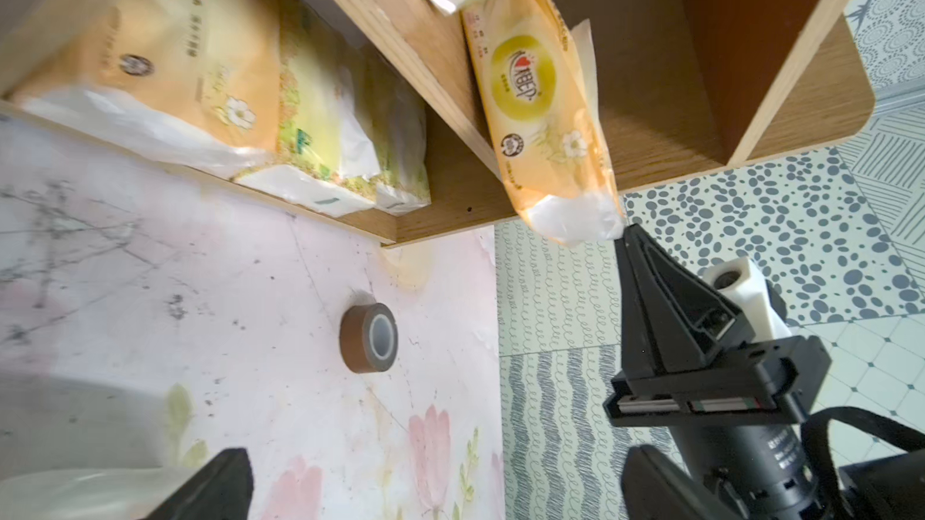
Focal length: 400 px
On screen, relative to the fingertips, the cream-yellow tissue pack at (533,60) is higher.
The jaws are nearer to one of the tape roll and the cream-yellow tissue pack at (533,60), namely the cream-yellow tissue pack.
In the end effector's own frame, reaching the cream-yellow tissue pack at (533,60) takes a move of 0.046 m right, 0.077 m up and 0.147 m forward.
